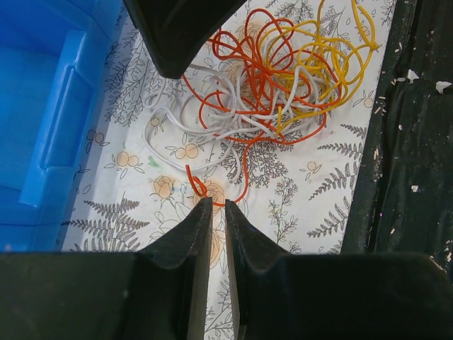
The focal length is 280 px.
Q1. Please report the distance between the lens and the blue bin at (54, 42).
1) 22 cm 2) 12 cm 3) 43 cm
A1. 1

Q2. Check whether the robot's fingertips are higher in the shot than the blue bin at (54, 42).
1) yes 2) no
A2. 2

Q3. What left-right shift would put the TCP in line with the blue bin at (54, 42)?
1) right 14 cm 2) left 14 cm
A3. 2

